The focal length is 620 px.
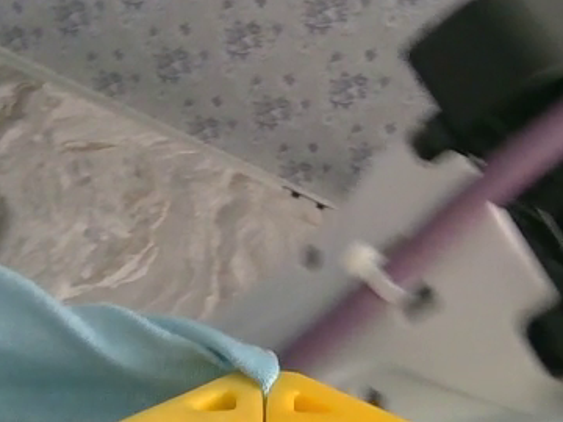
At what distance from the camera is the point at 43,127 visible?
21.81 inches

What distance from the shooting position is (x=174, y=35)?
60.5cm

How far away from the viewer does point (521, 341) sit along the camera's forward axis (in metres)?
0.11

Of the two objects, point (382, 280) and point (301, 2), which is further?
point (301, 2)

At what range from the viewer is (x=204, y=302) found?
1.678 feet

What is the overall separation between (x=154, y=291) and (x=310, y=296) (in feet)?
1.25

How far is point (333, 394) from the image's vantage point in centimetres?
8.4

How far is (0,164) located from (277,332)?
0.45 m

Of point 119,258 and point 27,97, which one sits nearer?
point 119,258

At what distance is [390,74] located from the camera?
58.7 cm

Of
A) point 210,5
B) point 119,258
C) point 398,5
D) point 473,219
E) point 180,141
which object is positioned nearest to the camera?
point 473,219

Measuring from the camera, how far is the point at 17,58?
0.64 meters

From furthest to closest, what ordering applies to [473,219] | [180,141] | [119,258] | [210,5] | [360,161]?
[360,161]
[180,141]
[210,5]
[119,258]
[473,219]

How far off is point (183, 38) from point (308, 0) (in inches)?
5.35

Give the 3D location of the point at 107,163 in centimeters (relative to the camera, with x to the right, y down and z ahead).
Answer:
(-16.1, -4.4, 55.8)

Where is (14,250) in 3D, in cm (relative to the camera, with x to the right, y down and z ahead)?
(-20.8, 3.1, 47.0)

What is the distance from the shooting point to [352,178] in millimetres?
686

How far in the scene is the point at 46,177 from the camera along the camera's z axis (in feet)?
1.71

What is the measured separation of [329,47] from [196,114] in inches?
6.80

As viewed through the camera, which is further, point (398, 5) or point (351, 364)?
point (398, 5)

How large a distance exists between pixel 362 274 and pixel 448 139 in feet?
0.10

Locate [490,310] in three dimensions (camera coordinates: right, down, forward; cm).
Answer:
(3.7, 1.8, 11.1)
